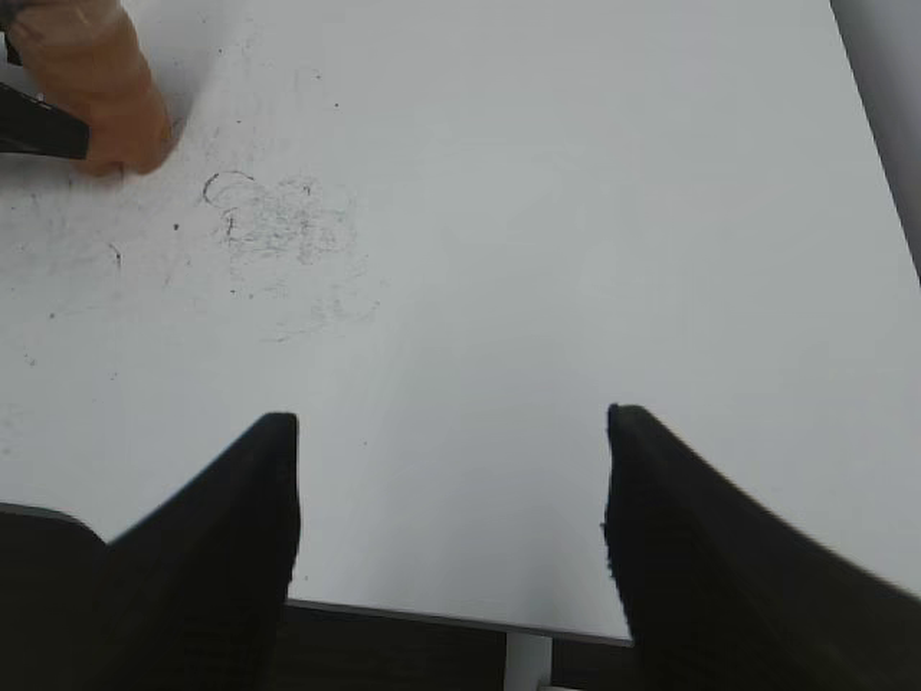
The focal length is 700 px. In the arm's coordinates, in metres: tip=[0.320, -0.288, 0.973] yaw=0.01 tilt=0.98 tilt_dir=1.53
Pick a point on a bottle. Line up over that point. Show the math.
Bottle: pixel (78, 46)
Spot straight below the gripper: (414, 640)
Gap right in the picture ~ -0.166 m
Gap up in the picture ~ 0.248 m
Picture right, in the arm's axes = (cos(yaw), sin(yaw)) = (cos(0.01), sin(0.01)) = (1.000, 0.010)
Picture up, in the arm's axes = (-sin(yaw), cos(yaw)) = (-0.010, 1.000)
Move = gap right * picture right + gap up * picture up = -0.166 * (1.000, 0.010) + 0.248 * (-0.010, 1.000) = (-0.168, 0.246) m
Goal = tip + move = (0.320, -0.288) + (-0.168, 0.246) = (0.152, -0.042) m
Distance to move = sqrt((-0.168)**2 + 0.246**2) = 0.298 m
Already lined up (within 0.02 m)? 0.298 >= 0.02, so no
